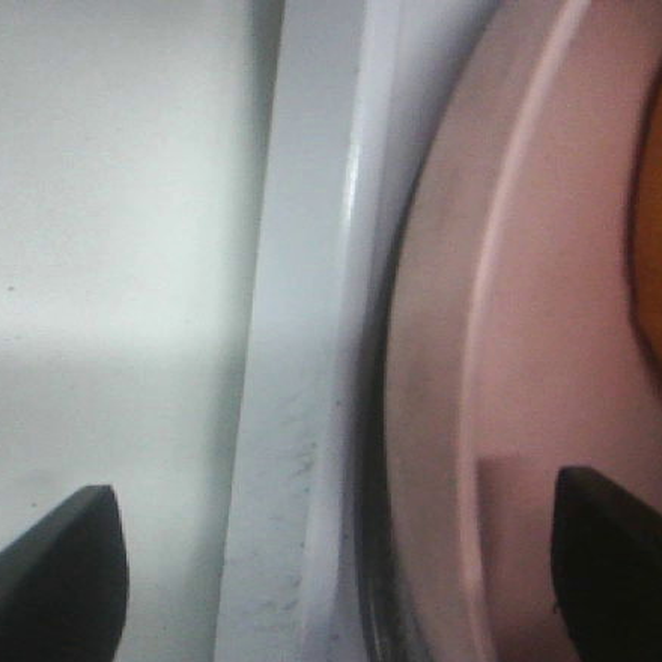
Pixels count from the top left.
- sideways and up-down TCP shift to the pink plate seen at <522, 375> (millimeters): right 40, up 10
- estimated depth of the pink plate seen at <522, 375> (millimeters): 152
